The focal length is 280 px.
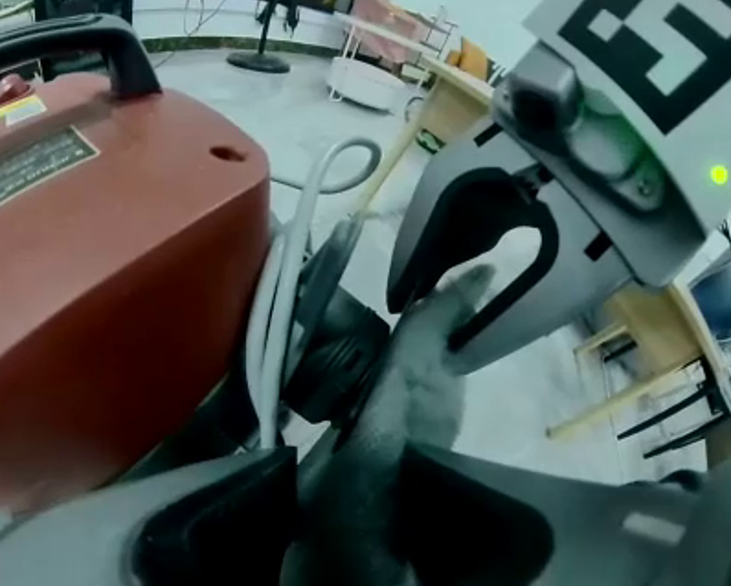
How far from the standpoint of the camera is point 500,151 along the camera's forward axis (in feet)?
0.376

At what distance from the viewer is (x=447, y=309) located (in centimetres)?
14.3

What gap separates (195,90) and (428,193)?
4.856ft

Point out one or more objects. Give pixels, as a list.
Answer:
- red vacuum cleaner [50,291]
- grey fabric dust bag [370,456]

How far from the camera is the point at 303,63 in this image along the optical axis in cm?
180.2

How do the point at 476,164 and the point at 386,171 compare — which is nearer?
the point at 476,164

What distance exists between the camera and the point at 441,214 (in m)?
0.139

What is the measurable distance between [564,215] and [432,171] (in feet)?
0.225

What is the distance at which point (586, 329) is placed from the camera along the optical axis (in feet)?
3.546

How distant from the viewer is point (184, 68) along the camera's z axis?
1132mm

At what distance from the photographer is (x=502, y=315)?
0.379 ft

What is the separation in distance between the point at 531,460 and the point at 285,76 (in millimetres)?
2198

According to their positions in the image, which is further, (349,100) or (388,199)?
(349,100)

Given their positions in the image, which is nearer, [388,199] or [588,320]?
[388,199]

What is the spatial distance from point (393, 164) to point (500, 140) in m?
0.658

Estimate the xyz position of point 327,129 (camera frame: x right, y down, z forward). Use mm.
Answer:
(-159, -739, 1149)

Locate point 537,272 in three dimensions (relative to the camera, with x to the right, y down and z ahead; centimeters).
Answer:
(7.3, -0.9, 10.9)

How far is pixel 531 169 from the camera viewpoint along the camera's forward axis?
10.8cm
